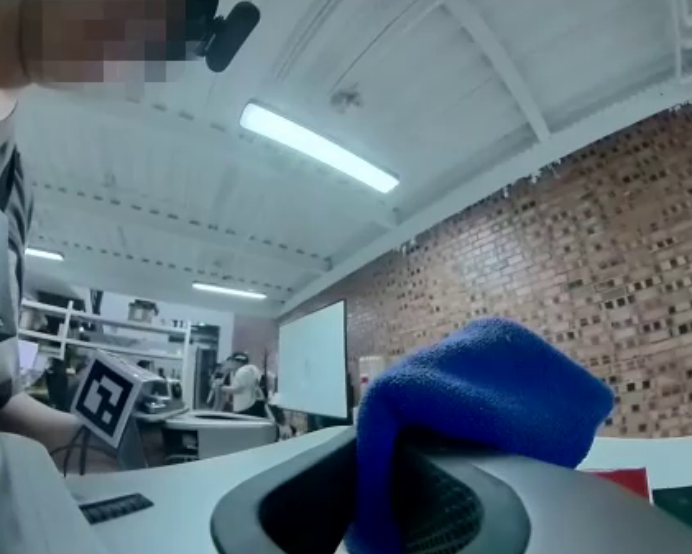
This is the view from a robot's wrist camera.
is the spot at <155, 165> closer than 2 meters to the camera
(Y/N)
N

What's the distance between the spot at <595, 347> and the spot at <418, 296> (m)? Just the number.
1.70

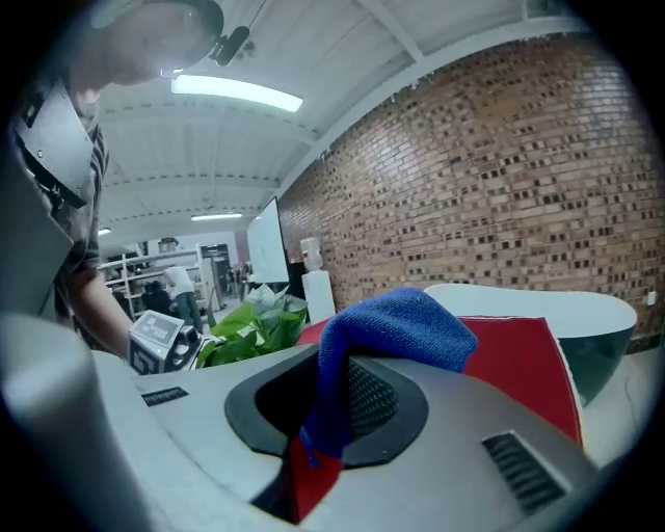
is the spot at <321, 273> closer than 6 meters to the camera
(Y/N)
Y

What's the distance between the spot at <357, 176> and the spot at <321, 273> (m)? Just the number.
1.41

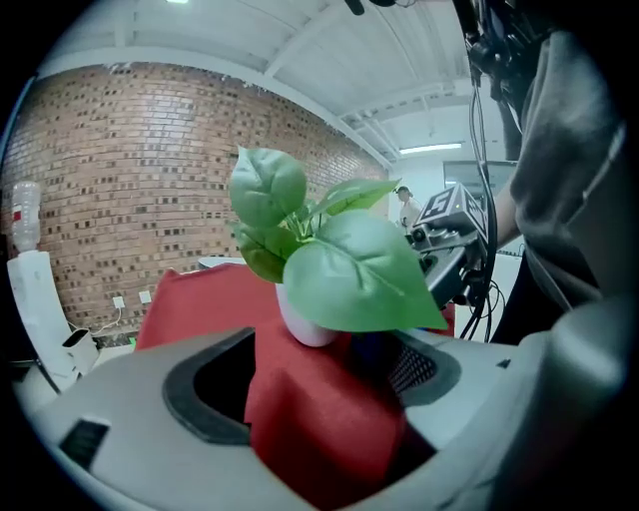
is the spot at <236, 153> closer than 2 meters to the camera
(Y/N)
Y

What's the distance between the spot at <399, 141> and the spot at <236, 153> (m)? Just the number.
3.86

